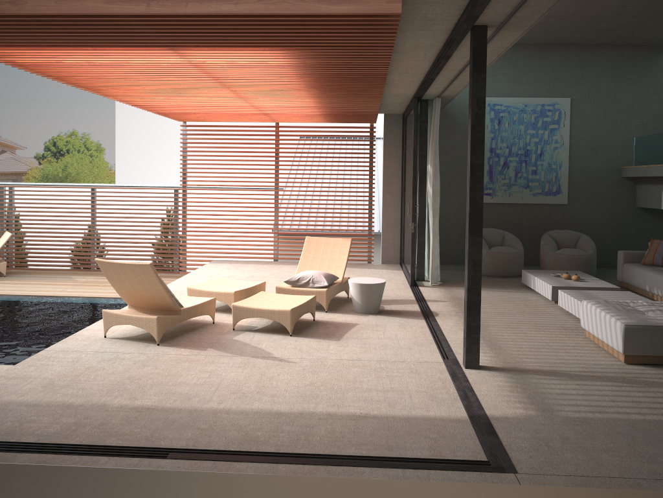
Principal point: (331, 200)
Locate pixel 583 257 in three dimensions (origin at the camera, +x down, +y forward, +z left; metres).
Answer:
(0.96, 9.64, -4.24)

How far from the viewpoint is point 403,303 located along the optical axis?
7.73 m

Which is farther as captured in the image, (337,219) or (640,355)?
(337,219)

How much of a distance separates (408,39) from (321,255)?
3608mm

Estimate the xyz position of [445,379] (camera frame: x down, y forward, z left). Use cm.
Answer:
(148, 474, -94)

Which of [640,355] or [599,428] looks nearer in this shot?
[599,428]

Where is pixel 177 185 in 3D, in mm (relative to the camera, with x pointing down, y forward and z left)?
(-540, 20440, 5493)

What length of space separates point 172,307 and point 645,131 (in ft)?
31.4

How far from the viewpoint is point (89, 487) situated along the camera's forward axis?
131 centimetres

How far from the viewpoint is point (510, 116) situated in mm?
11126

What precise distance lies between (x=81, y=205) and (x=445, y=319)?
15757 millimetres

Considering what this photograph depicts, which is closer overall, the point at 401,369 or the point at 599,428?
the point at 599,428

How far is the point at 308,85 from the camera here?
6950mm

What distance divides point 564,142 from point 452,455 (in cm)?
895

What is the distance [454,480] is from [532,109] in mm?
9235

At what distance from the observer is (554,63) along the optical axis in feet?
36.3

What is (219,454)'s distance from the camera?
11.1ft

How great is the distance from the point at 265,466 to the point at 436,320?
3809 mm

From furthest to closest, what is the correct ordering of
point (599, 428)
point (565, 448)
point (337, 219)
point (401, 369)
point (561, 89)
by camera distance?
1. point (337, 219)
2. point (561, 89)
3. point (401, 369)
4. point (599, 428)
5. point (565, 448)

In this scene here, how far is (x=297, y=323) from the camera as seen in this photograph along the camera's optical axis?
6.55m

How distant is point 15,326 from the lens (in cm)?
740

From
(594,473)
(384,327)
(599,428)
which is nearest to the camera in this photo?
(594,473)

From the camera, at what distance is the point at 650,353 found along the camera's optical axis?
5.09 metres
